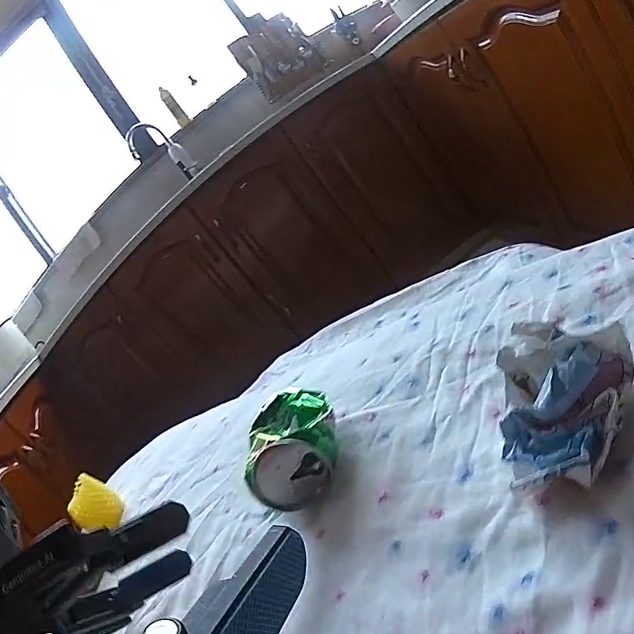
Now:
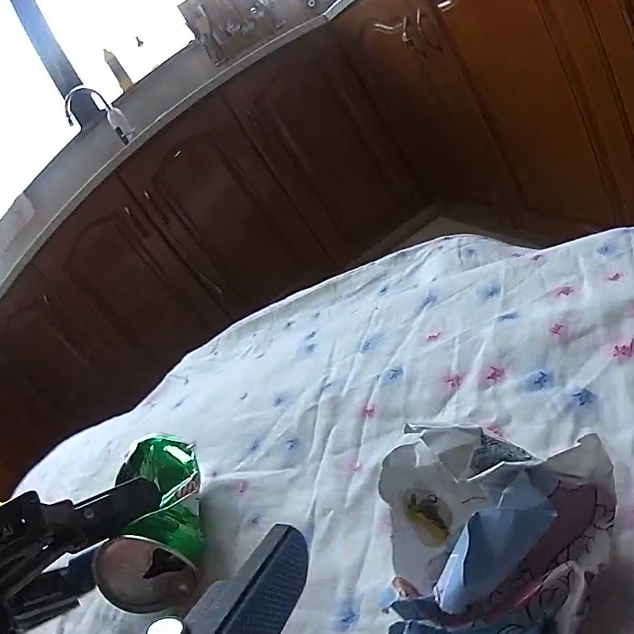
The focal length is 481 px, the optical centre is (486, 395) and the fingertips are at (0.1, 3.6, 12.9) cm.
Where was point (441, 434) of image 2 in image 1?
[530, 336]
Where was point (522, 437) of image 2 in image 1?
[578, 334]
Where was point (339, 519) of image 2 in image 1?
[455, 420]
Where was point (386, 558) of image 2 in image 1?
[492, 433]
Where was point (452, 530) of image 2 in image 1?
[539, 386]
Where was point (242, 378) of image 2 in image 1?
[357, 352]
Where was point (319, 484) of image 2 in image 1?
[437, 403]
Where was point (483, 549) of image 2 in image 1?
[560, 384]
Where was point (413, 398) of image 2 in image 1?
[503, 341]
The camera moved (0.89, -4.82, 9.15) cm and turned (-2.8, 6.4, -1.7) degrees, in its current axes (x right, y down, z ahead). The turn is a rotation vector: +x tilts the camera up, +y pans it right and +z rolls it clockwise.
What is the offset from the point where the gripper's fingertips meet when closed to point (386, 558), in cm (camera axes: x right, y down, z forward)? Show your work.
Same point in image 1: (492, 433)
Lens distortion: small
Corrected for the turn = (492, 433) rotated by (2.8, -6.4, 1.7) degrees = (437, 409)
Parallax in y = 409 - 558 = -149 px
Pixels from centre = 409 - 395 = 14 px
Depth = (focal length * move down - pixels from centre * move ahead) / parallax = (481 * (-4.82) - 14 * 9.15) / (-149) = (-2318.42 - 128.1) / (-149) = -2446.52 / (-149) = 16.4 cm
Right of the camera ~ -3.6 cm
Down from the camera ~ 5.9 cm
Offset = (right, down, depth) - fingertips = (-3.6, 5.9, 16.4) - (0.1, 3.6, 12.9) = (-3.7, 2.3, 3.5) cm
Between the fingers? no
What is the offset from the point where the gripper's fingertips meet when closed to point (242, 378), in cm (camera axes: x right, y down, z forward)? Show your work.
Same point in image 1: (357, 352)
Lens distortion: large, but it has little effect on this depth
Corrected for the turn = (357, 352) rotated by (2.8, -6.4, 1.7) degrees = (298, 321)
Parallax in y = 321 - 378 = -57 px
Pixels from centre = 321 - 395 = -74 px
Depth = (focal length * move down - pixels from centre * move ahead) / parallax = (481 * (-4.82) - (-74) * 9.15) / (-57) = (-2318.42 - (-677.1)) / (-57) = -1641.32 / (-57) = 28.8 cm
Right of the camera ~ -16.1 cm
Down from the camera ~ -1.1 cm
Offset = (right, down, depth) - fingertips = (-16.1, -1.1, 28.8) - (0.1, 3.6, 12.9) = (-16.2, -4.7, 15.9) cm
Between the fingers? no
